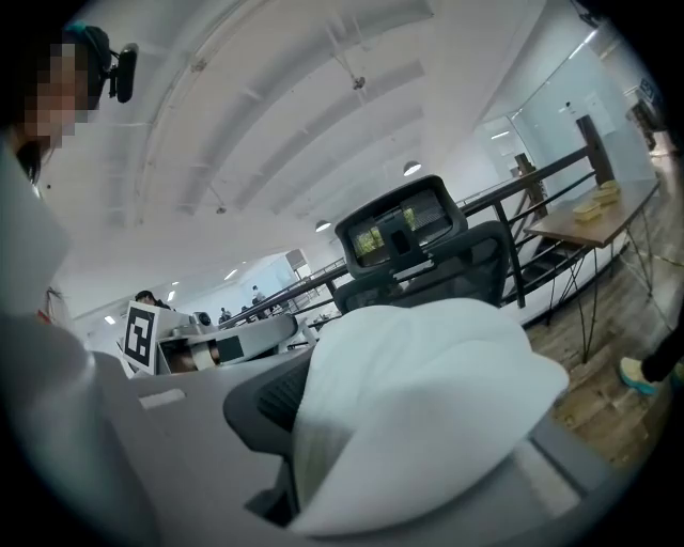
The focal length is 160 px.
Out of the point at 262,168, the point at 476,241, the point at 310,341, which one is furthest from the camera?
the point at 262,168

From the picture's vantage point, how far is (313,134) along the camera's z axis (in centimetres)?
268.2

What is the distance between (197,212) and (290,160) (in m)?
2.36

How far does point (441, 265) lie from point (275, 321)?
35.8 cm

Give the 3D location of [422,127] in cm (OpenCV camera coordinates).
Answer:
(204.6, -353.0, 296.7)

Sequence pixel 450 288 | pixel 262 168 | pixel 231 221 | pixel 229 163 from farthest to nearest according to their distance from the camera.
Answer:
pixel 231 221
pixel 262 168
pixel 229 163
pixel 450 288

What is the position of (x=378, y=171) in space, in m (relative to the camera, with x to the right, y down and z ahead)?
(1.241, -3.158, 4.639)

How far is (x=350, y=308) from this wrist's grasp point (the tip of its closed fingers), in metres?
0.36

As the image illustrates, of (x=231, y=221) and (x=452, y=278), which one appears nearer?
(x=452, y=278)

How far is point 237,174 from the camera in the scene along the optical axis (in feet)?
8.75

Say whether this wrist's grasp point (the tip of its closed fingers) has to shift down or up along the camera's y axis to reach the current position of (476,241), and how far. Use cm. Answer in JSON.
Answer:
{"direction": "up", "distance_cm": 11.6}

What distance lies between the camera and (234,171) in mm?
2543

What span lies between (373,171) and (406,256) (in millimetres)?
5299

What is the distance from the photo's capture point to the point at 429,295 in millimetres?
372

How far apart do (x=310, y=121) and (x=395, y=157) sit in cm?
290.3

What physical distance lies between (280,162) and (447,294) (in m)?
3.95

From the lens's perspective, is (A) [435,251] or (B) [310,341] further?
(B) [310,341]

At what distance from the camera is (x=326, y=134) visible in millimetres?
2766

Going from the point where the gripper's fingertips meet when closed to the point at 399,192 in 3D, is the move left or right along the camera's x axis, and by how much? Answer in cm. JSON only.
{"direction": "right", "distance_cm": 12.9}

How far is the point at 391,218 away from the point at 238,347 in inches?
12.28

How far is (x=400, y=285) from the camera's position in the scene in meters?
0.38

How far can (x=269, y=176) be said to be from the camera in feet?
10.64

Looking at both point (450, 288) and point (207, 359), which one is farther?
point (450, 288)

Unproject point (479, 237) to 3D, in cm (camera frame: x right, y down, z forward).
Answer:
(31.7, -7.3, 29.7)

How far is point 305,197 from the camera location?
183.67 inches

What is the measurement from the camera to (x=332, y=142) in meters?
3.06

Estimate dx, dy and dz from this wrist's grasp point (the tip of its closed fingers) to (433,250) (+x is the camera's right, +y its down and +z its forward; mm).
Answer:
(205, -94, 208)
